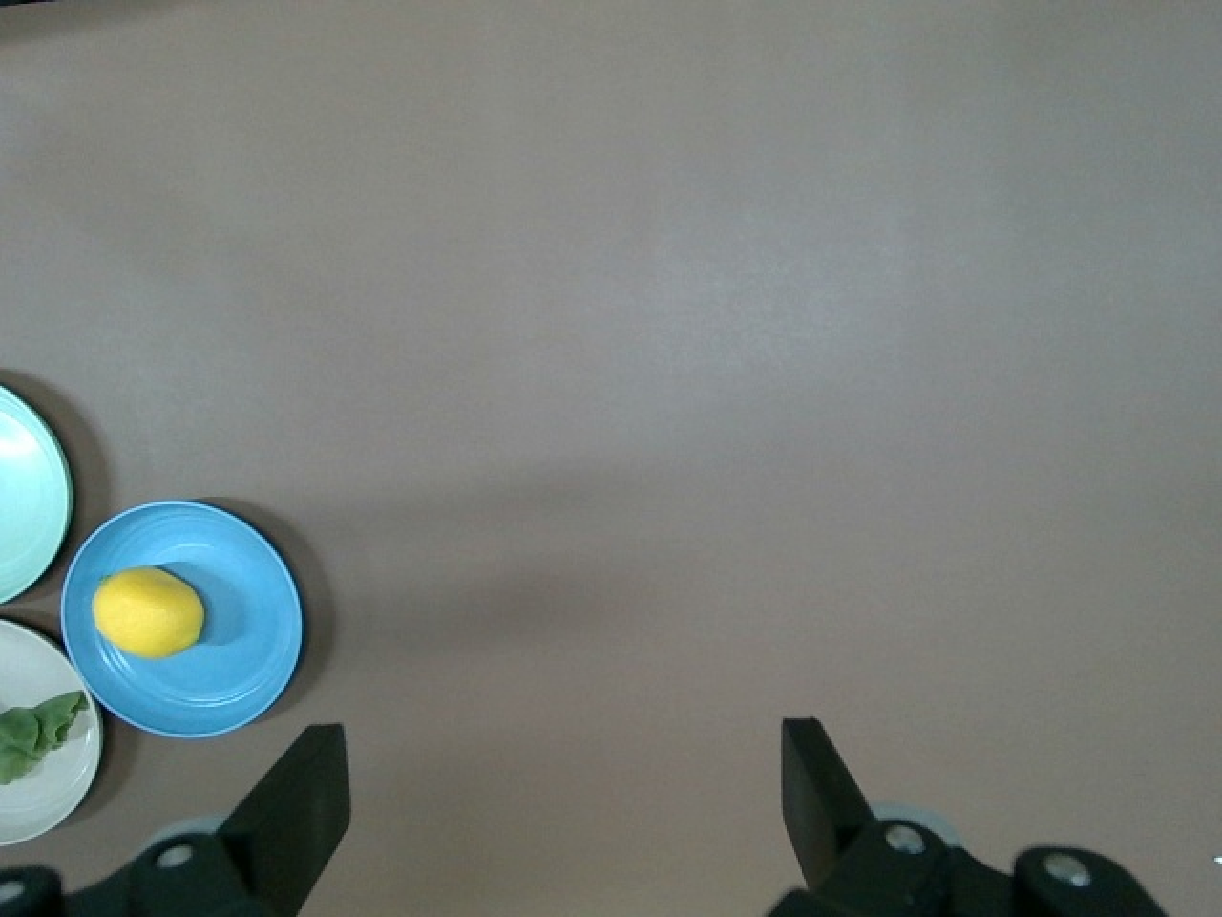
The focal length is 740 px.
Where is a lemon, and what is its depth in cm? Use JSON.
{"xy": [146, 610], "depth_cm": 55.3}
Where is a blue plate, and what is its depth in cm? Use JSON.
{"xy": [197, 692], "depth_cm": 60.9}
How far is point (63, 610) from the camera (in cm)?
58.2
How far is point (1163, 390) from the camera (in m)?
0.578
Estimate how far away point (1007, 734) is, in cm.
61.0
